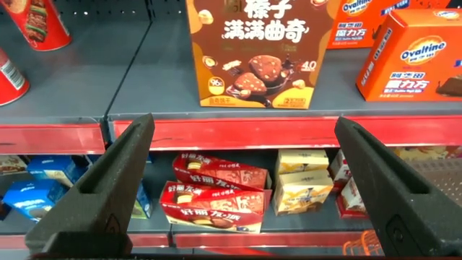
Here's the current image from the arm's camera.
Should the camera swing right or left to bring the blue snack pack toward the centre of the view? left
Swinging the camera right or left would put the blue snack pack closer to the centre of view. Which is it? left
